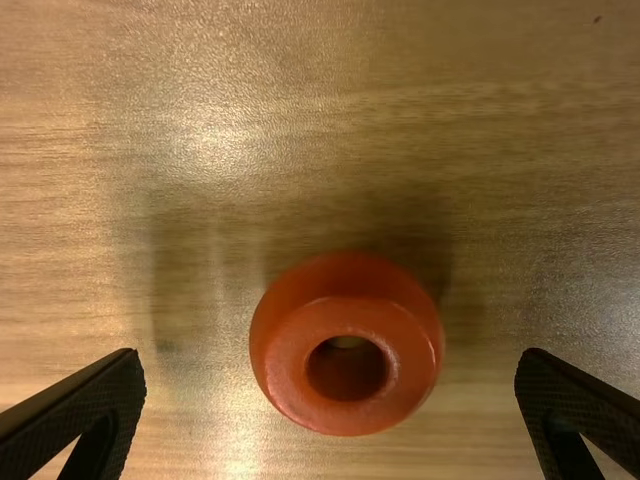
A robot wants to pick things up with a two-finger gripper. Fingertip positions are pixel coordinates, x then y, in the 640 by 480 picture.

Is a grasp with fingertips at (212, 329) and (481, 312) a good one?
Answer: Yes

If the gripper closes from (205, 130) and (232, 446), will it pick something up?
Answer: No

